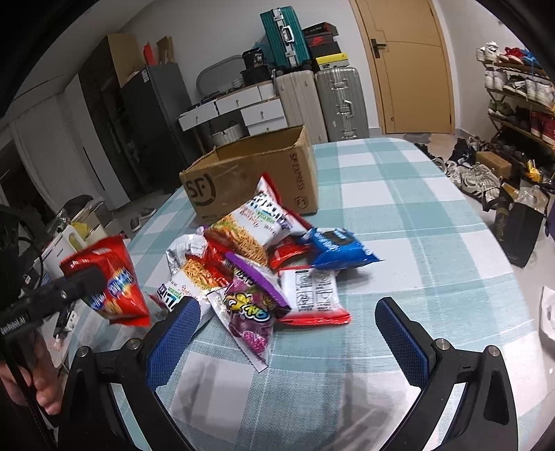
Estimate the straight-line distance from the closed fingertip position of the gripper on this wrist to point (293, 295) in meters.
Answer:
0.050

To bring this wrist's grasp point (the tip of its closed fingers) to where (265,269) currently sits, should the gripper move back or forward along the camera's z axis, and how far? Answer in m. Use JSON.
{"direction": "forward", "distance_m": 0.059}

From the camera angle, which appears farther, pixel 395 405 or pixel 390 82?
pixel 390 82

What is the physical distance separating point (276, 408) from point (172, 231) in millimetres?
378

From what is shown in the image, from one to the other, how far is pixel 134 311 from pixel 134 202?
122.31 inches

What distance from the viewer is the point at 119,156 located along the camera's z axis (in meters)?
1.913

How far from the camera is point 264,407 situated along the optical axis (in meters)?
0.128

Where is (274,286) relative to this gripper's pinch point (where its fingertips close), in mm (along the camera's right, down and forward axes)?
(-10, -4, 18)

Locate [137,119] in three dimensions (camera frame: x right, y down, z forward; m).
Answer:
(-1.577, -1.269, 1.550)

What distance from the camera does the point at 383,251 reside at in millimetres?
217

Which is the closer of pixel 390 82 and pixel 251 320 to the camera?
pixel 251 320

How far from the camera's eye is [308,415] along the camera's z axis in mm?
118

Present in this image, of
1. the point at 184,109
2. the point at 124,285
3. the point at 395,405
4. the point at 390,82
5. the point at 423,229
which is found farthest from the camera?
the point at 184,109

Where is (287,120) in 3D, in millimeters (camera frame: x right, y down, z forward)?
(1, -976, 1545)

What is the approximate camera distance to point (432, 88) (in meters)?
1.382

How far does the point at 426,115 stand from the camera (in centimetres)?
160.7

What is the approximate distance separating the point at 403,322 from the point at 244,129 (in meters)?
2.067

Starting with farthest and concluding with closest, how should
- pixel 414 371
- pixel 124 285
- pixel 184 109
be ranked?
pixel 184 109 > pixel 124 285 > pixel 414 371

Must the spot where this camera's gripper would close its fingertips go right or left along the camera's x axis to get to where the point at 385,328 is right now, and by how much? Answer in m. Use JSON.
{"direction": "right", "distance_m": 0.049}

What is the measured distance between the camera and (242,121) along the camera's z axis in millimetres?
1828

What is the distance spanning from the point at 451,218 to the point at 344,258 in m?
0.180

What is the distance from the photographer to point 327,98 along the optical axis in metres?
1.355

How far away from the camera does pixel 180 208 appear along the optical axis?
477mm

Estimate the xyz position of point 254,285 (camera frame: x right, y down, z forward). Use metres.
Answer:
(-0.025, 0.034, 0.161)

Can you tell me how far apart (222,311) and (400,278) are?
176mm

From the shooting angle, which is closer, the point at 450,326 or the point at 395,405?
the point at 395,405

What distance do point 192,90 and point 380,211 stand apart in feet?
8.116
